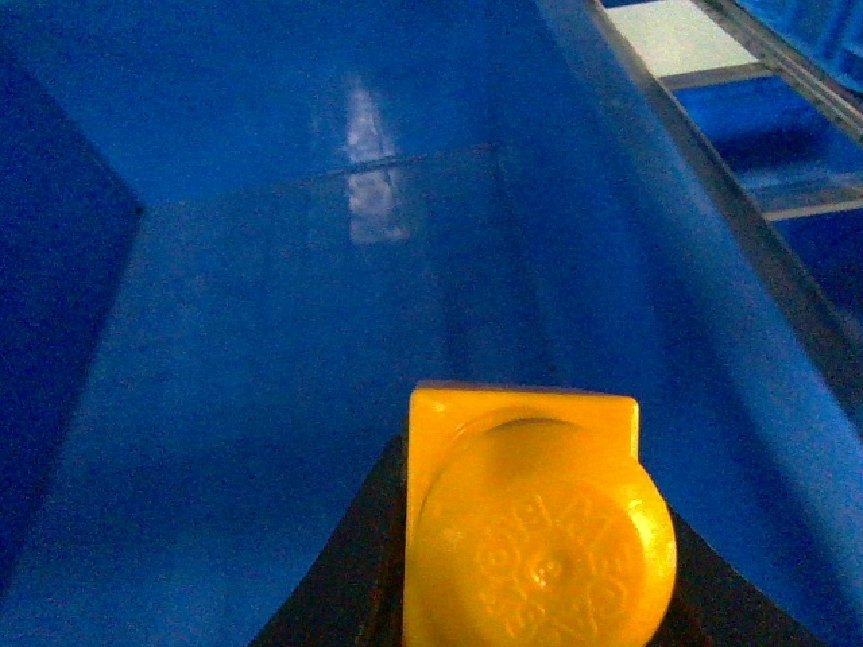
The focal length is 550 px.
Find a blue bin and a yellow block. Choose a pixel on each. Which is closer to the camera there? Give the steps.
Blue bin: at (283, 214), depth ~ 43.2 cm
Yellow block: at (541, 538), depth ~ 6.0 cm
Comparison: 6.0 < 43.2
Closer to the camera: yellow block
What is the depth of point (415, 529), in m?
0.07
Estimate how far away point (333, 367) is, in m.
0.34
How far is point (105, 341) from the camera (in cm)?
38.1
